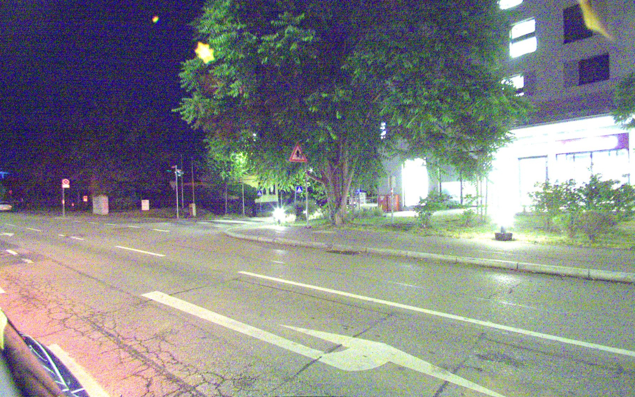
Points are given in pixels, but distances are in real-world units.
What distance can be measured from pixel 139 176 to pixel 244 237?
22470 mm

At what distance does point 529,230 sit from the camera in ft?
33.3

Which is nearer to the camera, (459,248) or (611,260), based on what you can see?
(611,260)

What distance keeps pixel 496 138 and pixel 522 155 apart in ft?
37.4

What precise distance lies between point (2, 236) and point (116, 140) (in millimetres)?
18318

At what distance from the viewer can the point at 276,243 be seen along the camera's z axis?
1031 centimetres

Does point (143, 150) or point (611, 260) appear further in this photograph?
point (143, 150)

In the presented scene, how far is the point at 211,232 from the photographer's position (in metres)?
14.8

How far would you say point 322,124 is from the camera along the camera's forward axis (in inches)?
369

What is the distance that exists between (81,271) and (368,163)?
8.18 metres

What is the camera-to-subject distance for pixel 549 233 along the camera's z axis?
369 inches

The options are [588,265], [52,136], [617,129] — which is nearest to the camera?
[588,265]

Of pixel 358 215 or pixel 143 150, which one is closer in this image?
pixel 358 215

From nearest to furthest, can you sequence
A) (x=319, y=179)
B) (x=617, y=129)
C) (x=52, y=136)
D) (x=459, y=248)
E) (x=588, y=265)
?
(x=588, y=265), (x=459, y=248), (x=319, y=179), (x=617, y=129), (x=52, y=136)

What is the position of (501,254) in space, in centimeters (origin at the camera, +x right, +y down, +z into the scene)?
(397, 117, 695)

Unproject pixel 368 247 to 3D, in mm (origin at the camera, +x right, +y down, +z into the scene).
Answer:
(1416, 1236, 8307)

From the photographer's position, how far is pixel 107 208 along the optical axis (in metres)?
29.5

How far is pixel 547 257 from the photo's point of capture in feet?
21.6

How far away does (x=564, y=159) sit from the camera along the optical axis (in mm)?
19050

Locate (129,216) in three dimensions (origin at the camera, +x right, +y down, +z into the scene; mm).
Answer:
(-16057, 1662, 28895)

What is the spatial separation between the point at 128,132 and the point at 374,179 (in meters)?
24.4

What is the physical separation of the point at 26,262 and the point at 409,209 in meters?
21.1

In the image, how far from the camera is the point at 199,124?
36.8 feet
